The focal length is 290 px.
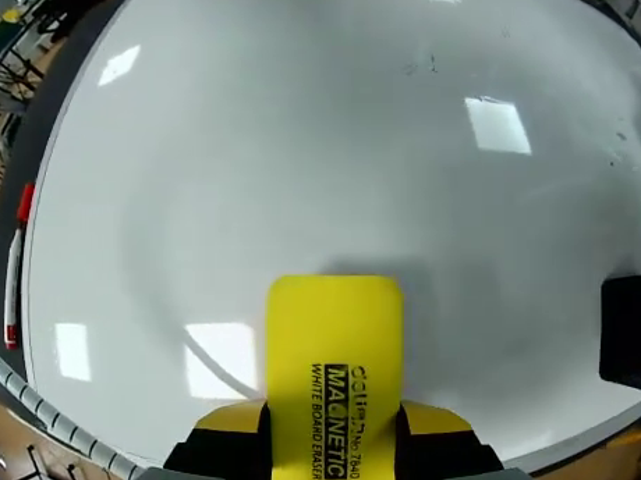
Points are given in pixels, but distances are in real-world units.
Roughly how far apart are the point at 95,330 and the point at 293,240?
0.496 ft

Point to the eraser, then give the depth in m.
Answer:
(333,395), 0.085 m

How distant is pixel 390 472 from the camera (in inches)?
2.96

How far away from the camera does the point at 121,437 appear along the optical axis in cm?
13.3

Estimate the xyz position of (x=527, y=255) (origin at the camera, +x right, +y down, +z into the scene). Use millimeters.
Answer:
(118, 5, 138)

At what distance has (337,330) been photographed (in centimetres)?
9.2

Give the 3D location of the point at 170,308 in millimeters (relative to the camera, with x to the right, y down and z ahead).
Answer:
(-86, 36, 148)

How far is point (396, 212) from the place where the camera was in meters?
0.15

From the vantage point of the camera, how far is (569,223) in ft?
0.46

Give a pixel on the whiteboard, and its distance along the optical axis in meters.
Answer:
[339,117], 0.165 meters

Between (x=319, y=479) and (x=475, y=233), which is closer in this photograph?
(x=319, y=479)

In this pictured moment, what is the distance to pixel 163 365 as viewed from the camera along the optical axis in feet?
0.47

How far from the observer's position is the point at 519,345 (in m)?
0.13

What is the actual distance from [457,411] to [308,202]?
138 millimetres

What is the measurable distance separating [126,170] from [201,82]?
0.270 ft

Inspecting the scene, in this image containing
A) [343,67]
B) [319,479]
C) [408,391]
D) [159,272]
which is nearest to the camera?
[319,479]

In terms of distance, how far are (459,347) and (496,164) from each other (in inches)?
4.32

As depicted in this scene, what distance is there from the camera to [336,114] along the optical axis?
16.5 cm

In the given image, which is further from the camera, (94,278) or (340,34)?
(340,34)
